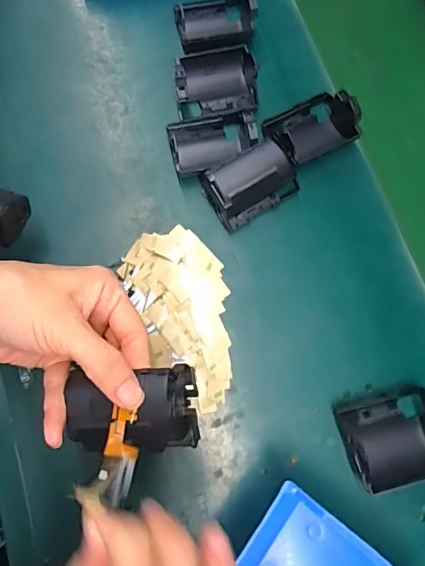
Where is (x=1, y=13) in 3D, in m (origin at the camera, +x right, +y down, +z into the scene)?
(-0.205, -0.261, 0.374)

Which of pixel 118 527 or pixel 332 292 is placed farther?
pixel 332 292

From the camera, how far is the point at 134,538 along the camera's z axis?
20.0 cm

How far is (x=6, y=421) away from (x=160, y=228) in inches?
7.31

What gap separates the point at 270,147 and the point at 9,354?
23.4 cm

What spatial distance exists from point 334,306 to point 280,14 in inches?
11.04

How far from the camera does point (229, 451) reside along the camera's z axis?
1.163 ft

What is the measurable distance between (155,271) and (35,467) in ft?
0.529

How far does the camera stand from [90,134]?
36.3cm

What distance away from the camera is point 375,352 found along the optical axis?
1.214 ft

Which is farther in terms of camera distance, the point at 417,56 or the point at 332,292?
the point at 417,56

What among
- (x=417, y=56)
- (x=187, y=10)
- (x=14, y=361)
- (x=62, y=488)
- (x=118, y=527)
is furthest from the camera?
(x=417, y=56)

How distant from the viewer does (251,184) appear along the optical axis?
0.333 m

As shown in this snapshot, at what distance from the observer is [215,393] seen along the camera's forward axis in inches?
13.94

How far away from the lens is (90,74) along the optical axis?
36.9 centimetres

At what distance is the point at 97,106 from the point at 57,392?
244mm

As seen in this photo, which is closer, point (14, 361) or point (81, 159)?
point (14, 361)

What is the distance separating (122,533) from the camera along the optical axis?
0.202 metres

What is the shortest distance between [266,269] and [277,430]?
0.120m

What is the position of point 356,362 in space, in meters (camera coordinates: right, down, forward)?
(0.111, 0.057, 0.368)

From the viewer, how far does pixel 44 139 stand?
1.180 ft

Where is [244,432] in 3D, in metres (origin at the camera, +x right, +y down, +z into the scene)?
(0.022, 0.106, 0.357)

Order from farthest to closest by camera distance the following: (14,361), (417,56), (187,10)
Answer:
(417,56), (187,10), (14,361)
